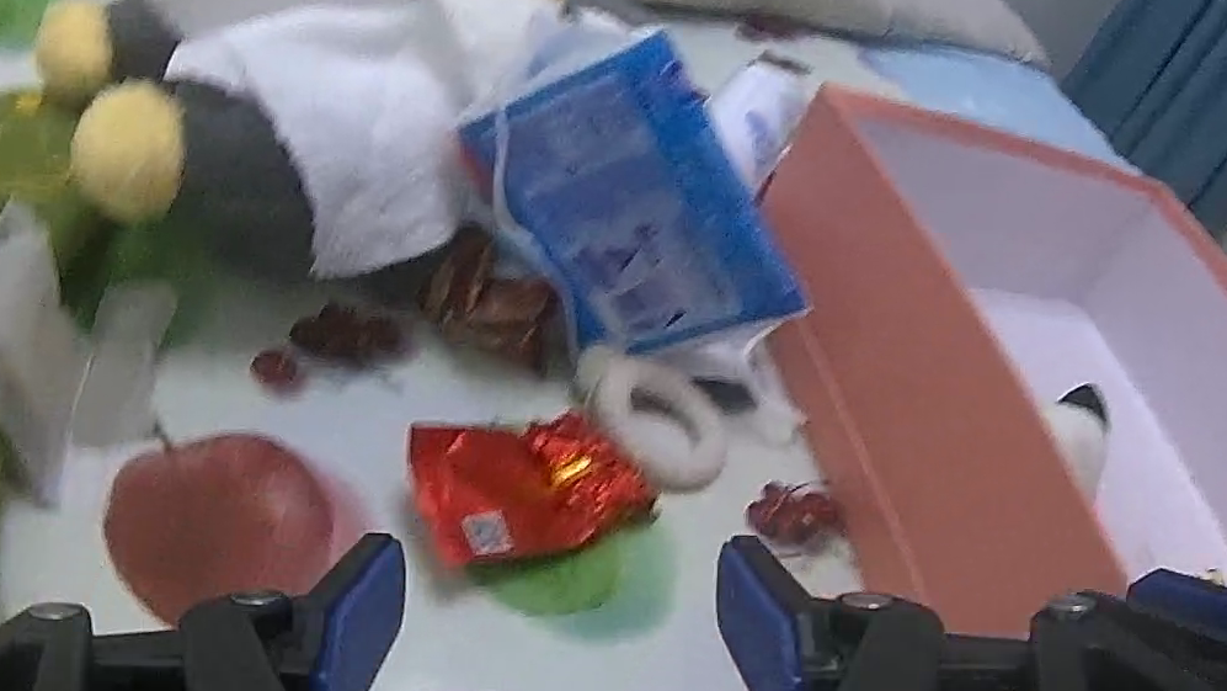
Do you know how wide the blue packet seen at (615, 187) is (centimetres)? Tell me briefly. 9.1 cm or so.
